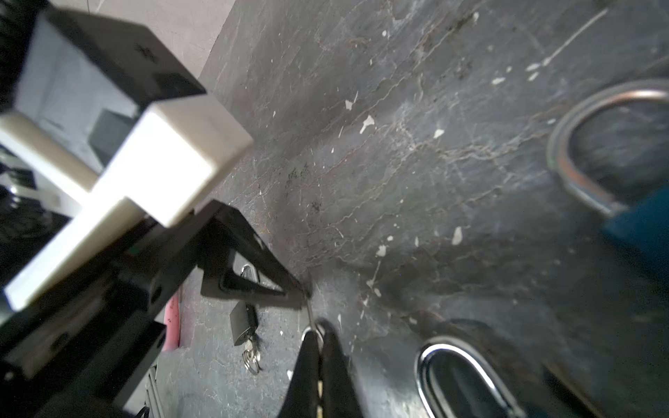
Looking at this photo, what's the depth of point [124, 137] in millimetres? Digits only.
62
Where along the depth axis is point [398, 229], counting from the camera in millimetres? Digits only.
117
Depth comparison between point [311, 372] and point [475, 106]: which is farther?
point [475, 106]
